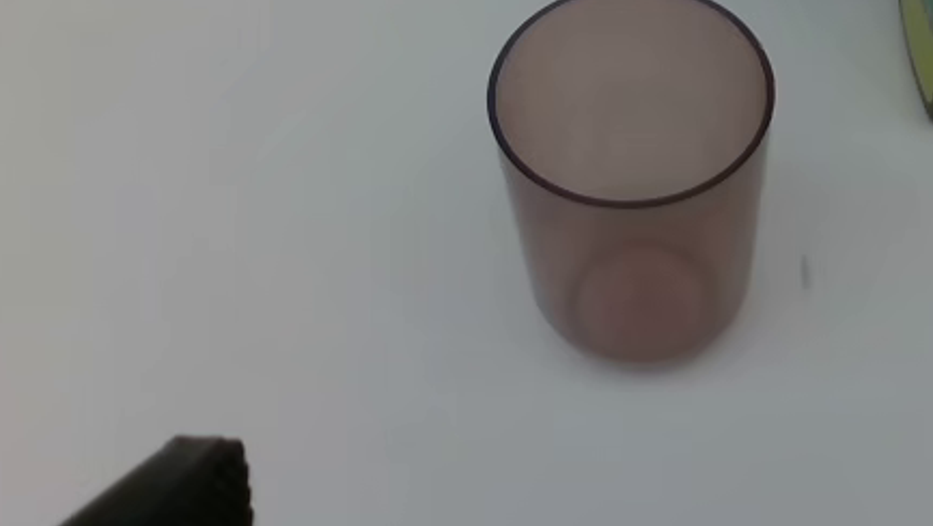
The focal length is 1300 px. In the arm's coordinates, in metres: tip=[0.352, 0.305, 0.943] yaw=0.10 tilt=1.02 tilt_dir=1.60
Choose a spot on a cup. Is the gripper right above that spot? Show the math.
Cup: at (632, 173)
Where the gripper would land: below the picture
Error right in the picture: about 0.017 m
Error up in the picture: about 0.163 m
Picture right, in the arm's axes = (cos(yaw), sin(yaw)) = (cos(0.10), sin(0.10)) = (0.995, 0.100)
Picture up, in the arm's axes = (-sin(yaw), cos(yaw)) = (-0.100, 0.995)
Move = error right * picture right + error up * picture up = 0.017 * (0.995, 0.100) + 0.163 * (-0.100, 0.995) = (0.001, 0.164) m
New position = tip + move = (0.352, 0.305) + (0.001, 0.164) = (0.353, 0.469) m
Length of the move = sqrt(0.001^2 + 0.164^2) = 0.164 m
Lined up (within 0.02 m)? 0.164 >= 0.02, so no
